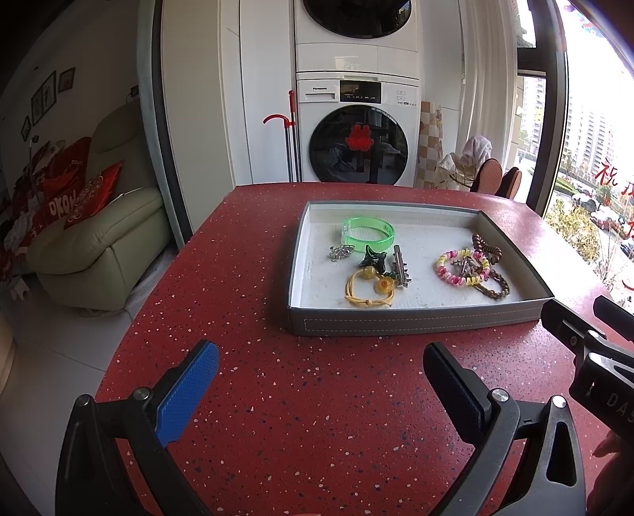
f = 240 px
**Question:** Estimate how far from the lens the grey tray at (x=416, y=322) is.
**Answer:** 19.3 centimeters

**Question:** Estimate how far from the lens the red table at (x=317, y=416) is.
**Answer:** 15.4 centimeters

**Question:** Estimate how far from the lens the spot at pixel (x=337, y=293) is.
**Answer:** 24.9 centimeters

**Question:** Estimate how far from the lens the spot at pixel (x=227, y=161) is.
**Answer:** 85.9 centimeters

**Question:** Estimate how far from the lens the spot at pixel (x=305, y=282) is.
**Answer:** 26.5 centimeters

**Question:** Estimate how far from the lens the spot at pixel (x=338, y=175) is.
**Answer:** 118.7 centimeters

